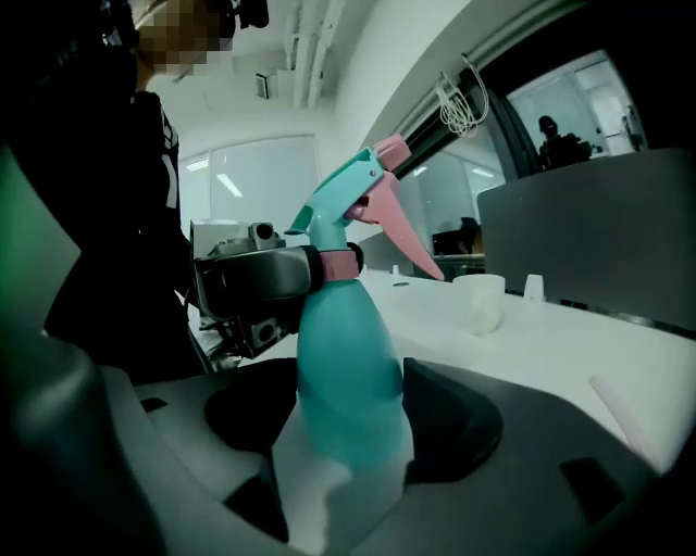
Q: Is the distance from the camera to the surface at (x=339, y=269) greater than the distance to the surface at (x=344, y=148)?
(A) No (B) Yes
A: A
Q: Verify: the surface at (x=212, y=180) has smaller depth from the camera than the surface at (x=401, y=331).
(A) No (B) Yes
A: A
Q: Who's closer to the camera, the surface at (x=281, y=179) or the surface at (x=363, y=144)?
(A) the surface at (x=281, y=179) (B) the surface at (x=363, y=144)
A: B
